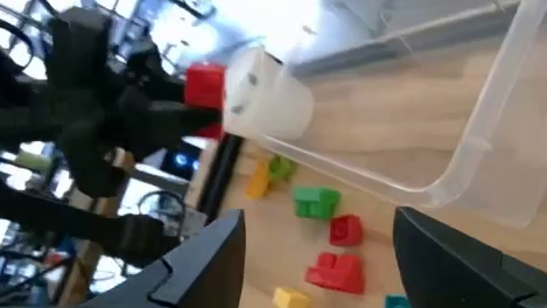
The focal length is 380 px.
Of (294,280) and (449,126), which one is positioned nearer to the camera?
(449,126)

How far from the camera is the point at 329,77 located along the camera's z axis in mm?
612

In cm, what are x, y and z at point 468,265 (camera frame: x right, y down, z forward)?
(3.6, 2.1, 6.8)

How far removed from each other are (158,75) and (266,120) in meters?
0.235

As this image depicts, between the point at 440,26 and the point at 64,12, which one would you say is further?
the point at 440,26

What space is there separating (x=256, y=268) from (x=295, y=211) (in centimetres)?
13.3

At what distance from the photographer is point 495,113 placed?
0.211m

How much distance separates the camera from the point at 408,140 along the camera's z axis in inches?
17.02

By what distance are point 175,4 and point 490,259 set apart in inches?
198.06

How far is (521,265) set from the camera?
68 mm

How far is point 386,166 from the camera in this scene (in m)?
0.444

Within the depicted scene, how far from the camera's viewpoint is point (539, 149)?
280 mm

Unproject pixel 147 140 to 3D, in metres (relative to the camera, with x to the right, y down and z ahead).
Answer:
(-0.103, -0.011, 0.318)

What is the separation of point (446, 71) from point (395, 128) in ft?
0.278

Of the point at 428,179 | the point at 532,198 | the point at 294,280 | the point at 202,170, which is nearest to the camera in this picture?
the point at 532,198

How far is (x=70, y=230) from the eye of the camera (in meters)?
0.599

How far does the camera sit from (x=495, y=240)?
0.315 meters

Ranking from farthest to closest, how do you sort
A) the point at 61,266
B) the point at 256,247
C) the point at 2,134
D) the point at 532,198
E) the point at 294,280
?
the point at 61,266 → the point at 256,247 → the point at 294,280 → the point at 2,134 → the point at 532,198

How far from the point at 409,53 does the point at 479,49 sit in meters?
0.097

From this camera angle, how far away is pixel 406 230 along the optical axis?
0.095m

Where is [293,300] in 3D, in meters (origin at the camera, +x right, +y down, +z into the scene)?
(0.024, 0.178, 0.457)

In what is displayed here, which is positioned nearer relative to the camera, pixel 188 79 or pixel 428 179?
pixel 188 79

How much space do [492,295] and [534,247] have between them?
11.38 inches
